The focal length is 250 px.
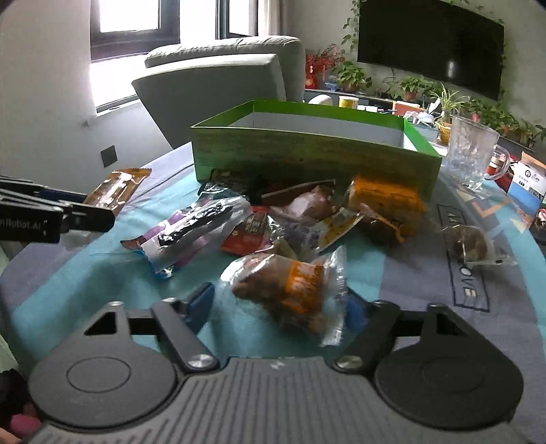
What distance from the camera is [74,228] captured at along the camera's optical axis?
0.415 feet

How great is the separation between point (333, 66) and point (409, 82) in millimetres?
757

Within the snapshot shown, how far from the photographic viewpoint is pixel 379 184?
213 millimetres

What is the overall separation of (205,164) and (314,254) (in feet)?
0.572

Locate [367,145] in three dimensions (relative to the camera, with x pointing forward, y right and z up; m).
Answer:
(0.218, 0.085, 0.076)

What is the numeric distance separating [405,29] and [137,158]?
2520 millimetres

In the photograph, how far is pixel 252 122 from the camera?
0.429 meters

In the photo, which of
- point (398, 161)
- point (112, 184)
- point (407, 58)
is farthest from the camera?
point (407, 58)

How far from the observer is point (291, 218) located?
191 mm

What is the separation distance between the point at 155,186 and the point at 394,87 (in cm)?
252.1

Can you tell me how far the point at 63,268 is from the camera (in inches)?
6.48

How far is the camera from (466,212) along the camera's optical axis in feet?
0.810

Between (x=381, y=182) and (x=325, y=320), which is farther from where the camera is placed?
(x=381, y=182)

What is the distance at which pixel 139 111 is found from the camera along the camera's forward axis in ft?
3.463

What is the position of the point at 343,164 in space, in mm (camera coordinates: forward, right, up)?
(235, 65, 61)

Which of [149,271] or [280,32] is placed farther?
[280,32]

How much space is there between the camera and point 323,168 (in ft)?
0.800
